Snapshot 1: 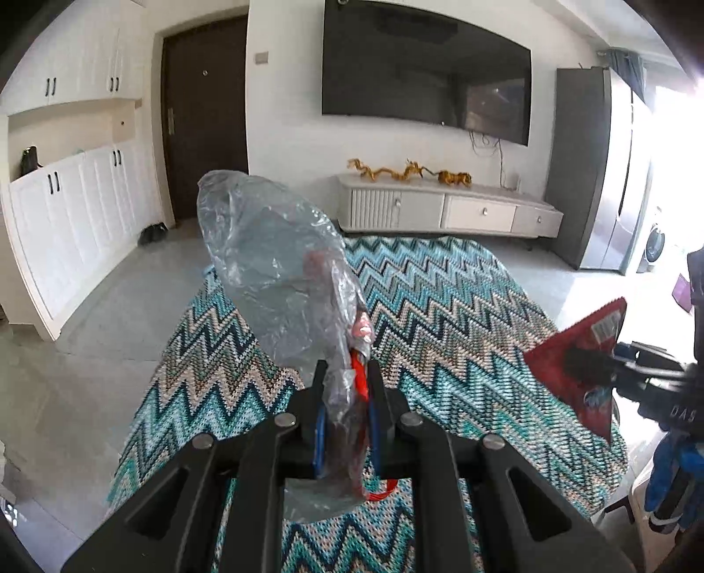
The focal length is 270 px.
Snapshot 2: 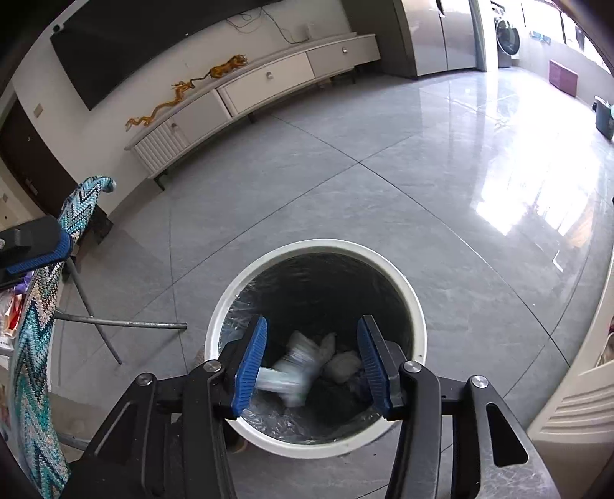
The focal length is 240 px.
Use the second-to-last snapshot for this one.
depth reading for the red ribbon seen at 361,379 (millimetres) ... 101
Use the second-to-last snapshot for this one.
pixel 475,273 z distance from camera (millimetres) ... 496
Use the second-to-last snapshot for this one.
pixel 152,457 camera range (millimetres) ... 181
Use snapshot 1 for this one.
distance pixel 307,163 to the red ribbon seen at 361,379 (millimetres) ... 1744
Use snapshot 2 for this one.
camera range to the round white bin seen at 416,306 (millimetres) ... 207
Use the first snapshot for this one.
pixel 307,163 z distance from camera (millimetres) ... 1575
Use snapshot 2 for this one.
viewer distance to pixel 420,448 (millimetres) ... 41
